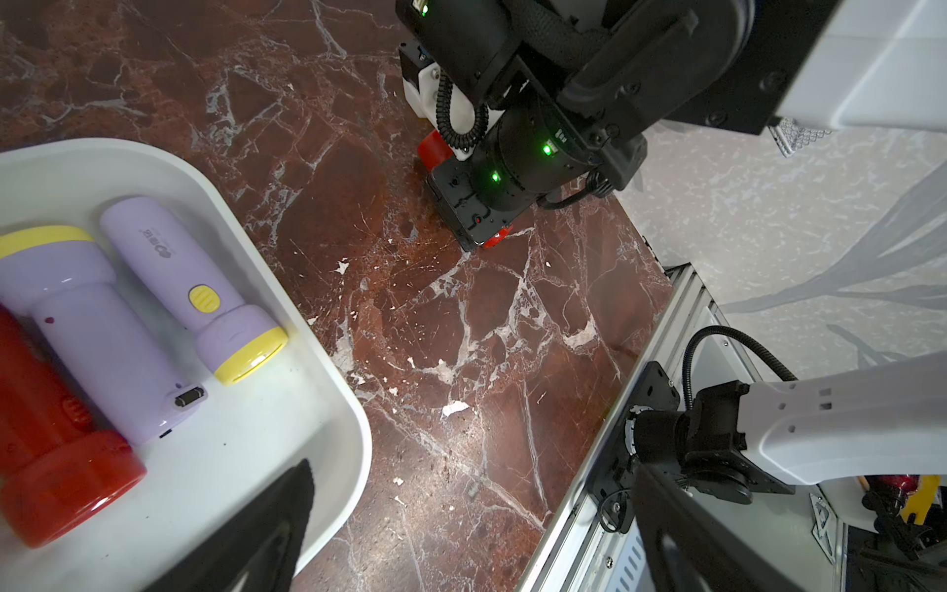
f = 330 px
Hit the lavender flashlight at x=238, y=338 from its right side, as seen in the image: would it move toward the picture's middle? no
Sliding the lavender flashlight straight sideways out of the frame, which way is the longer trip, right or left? right
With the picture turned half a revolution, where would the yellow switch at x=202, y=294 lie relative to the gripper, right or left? right
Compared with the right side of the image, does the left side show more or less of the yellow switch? more
